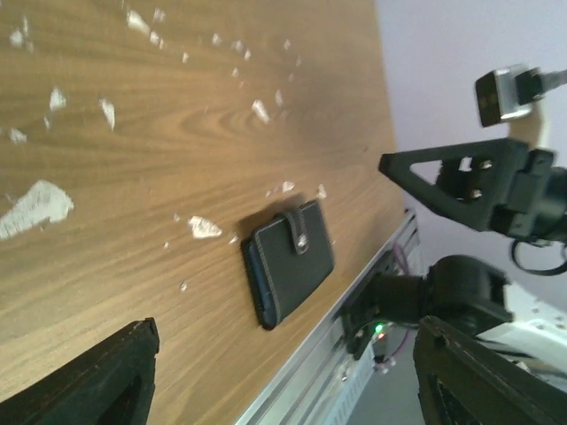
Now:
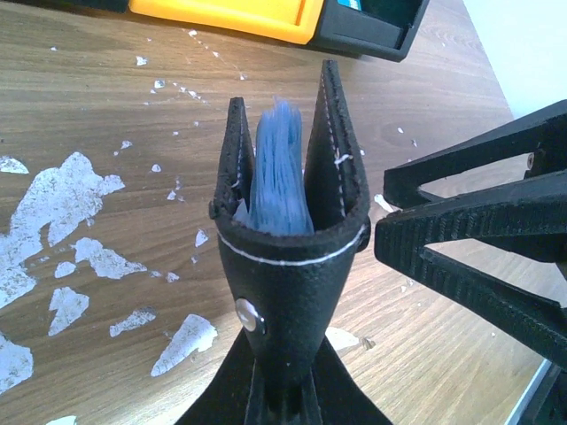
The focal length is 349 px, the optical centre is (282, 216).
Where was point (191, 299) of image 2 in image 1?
[42, 166]
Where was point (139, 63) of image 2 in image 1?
out of view
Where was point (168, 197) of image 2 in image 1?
[11, 39]
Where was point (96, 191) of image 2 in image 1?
out of view
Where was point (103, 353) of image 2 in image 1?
out of view
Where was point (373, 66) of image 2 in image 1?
out of view
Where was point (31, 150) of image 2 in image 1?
out of view
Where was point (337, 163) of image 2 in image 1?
moved
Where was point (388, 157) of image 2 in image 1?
[272, 66]
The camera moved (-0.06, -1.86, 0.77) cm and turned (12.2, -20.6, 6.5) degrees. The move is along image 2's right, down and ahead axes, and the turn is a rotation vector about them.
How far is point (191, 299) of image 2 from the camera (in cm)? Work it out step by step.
In image 1: (42, 166)
Lens distortion: small
Corrected for the turn = (42, 166) rotated by (-12.2, 20.6, -6.5) degrees = (196, 260)
Parallax in y = 260 - 299 = -39 px
Pixels from centre = 260 - 216 = 44 px
Depth = (focal length * move down - pixels from centre * move ahead) / parallax = (349 * (-1.86) - 44 * 0.77) / (-39) = (-649.14 - 33.88) / (-39) = -683.02 / (-39) = 17.5 cm
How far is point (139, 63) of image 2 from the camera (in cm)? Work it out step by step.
In image 1: out of view, so can't triangulate
Estimated depth ~ 18.8 cm
